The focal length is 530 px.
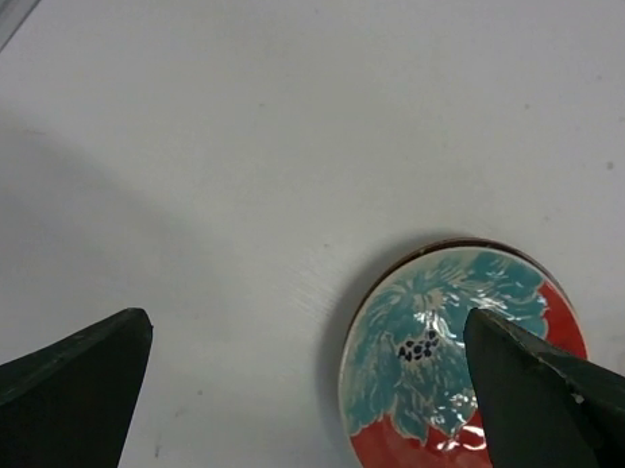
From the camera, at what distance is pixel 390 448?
0.40 metres

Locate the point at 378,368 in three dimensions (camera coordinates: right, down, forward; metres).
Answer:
(0.051, 0.105, 0.403)

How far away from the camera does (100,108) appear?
0.41 meters

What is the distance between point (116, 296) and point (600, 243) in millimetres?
419

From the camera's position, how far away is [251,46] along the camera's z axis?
17.03 inches

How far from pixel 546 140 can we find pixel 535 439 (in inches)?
16.76

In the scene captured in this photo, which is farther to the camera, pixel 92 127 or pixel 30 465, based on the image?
pixel 92 127

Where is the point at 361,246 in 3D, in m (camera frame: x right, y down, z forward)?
(0.040, 0.010, 0.435)

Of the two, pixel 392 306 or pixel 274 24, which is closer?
pixel 392 306

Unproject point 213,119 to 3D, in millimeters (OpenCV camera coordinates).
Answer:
(-77, -90, 423)

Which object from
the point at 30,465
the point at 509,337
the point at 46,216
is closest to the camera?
the point at 30,465

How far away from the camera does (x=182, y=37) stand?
424 mm

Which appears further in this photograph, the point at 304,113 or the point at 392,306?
the point at 304,113

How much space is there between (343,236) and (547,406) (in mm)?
342

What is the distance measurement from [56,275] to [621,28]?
538 millimetres

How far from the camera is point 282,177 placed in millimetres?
428

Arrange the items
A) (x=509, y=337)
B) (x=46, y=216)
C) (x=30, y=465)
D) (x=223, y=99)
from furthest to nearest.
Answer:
1. (x=223, y=99)
2. (x=46, y=216)
3. (x=509, y=337)
4. (x=30, y=465)

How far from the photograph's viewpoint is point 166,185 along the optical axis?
41.3cm

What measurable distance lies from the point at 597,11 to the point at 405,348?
361 millimetres

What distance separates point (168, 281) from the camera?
407mm

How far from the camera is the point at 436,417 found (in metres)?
0.41

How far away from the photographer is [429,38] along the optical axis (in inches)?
18.08

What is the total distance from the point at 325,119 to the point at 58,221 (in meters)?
0.22
